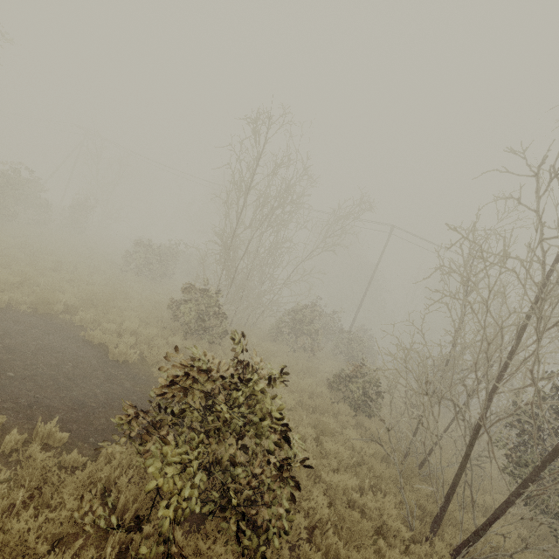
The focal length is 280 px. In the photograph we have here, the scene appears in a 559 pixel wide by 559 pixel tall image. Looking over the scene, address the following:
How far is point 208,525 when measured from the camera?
380 centimetres

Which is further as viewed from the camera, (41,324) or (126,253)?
(126,253)

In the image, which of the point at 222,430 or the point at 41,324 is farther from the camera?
the point at 41,324

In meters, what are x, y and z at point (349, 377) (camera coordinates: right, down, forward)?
(2.80, 3.91, 11.12)

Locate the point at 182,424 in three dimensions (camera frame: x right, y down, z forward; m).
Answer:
(-1.52, 2.26, 4.35)

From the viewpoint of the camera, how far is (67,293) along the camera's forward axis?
1007 cm

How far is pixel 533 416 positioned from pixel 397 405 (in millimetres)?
11877

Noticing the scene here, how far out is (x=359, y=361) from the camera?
61.8ft

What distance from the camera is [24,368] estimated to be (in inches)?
241

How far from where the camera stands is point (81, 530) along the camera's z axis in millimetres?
3549

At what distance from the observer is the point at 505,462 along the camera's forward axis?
12.9 m

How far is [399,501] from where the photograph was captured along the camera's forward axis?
6.68 m

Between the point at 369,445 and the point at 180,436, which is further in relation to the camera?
the point at 369,445

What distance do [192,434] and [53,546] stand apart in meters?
2.35

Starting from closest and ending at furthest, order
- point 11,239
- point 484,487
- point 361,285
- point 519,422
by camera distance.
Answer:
point 519,422 < point 484,487 < point 11,239 < point 361,285

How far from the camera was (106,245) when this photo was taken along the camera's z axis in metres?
27.7

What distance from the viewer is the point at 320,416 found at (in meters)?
9.22

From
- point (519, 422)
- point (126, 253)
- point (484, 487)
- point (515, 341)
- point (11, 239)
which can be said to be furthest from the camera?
point (126, 253)

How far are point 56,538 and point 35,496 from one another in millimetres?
734

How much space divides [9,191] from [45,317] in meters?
12.7

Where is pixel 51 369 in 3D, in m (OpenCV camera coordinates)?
(-5.26, 2.07, 6.46)
